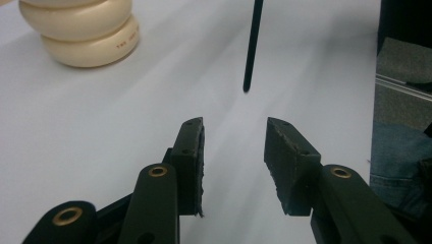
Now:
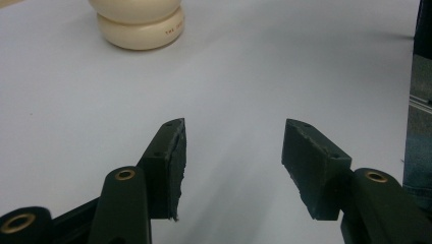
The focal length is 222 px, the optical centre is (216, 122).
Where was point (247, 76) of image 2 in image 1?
[208, 85]
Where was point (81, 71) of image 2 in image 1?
[28, 97]
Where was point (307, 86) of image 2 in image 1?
[271, 89]
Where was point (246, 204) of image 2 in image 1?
[207, 227]
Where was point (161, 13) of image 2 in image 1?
[109, 27]
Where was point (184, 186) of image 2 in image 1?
hidden
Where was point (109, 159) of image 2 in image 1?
[59, 193]
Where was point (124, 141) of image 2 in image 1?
[76, 171]
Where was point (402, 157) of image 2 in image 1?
[368, 155]
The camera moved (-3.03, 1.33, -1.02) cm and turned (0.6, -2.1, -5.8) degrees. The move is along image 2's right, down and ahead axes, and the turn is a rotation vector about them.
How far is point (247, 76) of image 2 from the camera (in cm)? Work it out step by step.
Same point in image 1: (208, 85)
Lens distortion: small
Without the rotation = (208, 85) rotated by (-0.6, 2.1, 5.8) degrees = (220, 87)
Disparity in x = 220 - 247 = -27 px
Pixels from centre = 220 - 216 = 4 px
Depth = (focal length * move right - pixels from centre * move ahead) / disparity = (222 * (-3.03) - 4 * (-1.02)) / (-27) = (-672.66 - (-4.08)) / (-27) = -668.58 / (-27) = 24.8 cm
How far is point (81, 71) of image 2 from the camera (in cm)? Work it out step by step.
Same point in image 1: (28, 97)
Lens distortion: small
Without the rotation = (28, 97) rotated by (-0.6, 2.1, 5.8) degrees = (45, 82)
Disparity in x = 45 - 81 = -36 px
Pixels from centre = 45 - 216 = -171 px
Depth = (focal length * move right - pixels from centre * move ahead) / disparity = (222 * (-3.03) - (-171) * (-1.02)) / (-36) = (-672.66 - 174.42) / (-36) = -847.08 / (-36) = 23.5 cm
